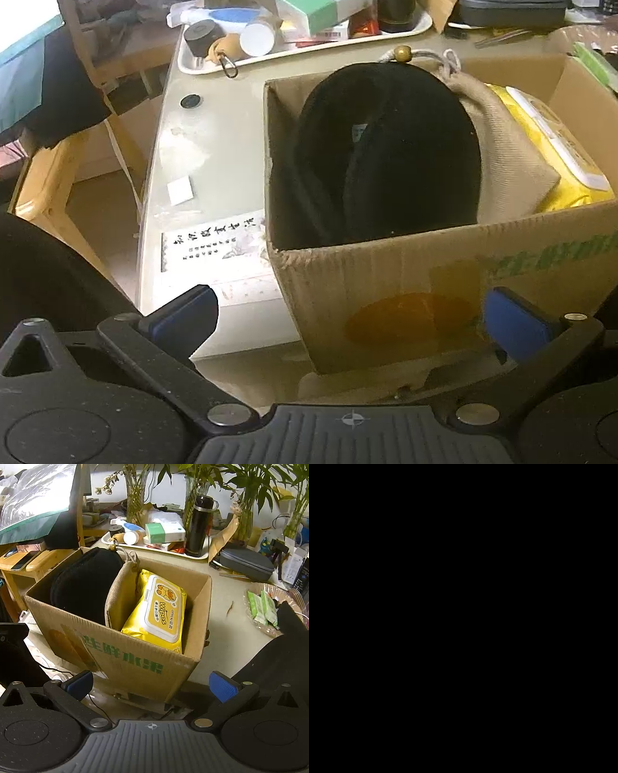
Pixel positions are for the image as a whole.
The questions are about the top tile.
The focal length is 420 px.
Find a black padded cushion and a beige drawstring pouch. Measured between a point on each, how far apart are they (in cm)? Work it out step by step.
Black padded cushion: at (390, 150), depth: about 22.4 cm
Beige drawstring pouch: at (511, 161), depth: about 24.3 cm
Difference across the image: about 7.7 cm
Depth difference = 24.3 - 22.4 = 1.9 cm
Straight-line distance = sqrt(difference across the image^2 + depth difference^2) = sqrt(7.7^2 + 1.9^2) = 7.9 cm
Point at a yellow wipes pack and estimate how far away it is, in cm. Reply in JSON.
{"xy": [559, 150], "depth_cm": 24.3}
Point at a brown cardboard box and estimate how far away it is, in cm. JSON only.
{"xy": [469, 275], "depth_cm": 22.1}
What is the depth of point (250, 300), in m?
0.37
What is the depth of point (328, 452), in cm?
5.2
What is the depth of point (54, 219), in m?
0.54
